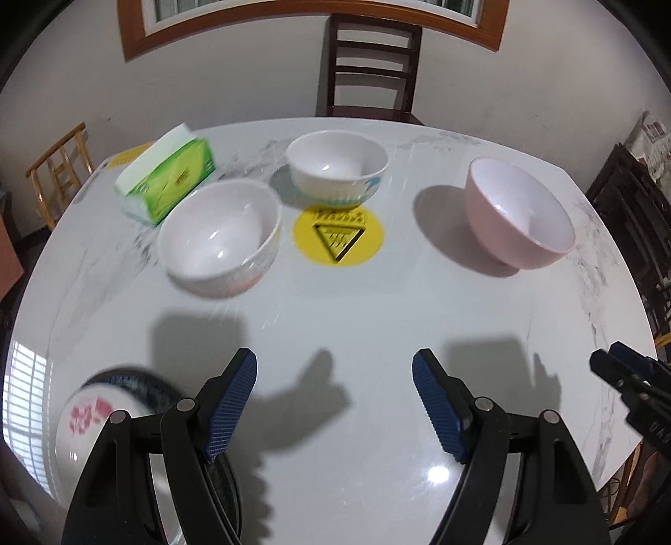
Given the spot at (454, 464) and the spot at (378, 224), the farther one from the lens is the spot at (378, 224).
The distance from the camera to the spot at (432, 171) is 35 cm.
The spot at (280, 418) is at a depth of 17 cm.
